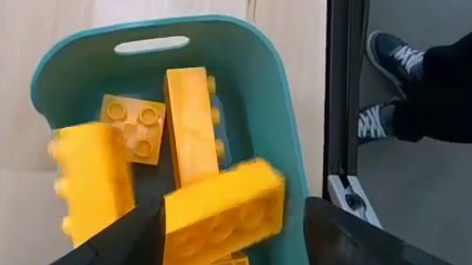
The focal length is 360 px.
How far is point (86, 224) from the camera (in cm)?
14.9
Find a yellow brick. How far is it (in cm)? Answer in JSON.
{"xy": [223, 210], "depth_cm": 15.4}
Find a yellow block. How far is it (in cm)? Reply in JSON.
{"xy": [95, 186], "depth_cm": 15.0}
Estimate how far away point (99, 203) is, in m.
0.150
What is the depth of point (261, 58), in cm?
15.7
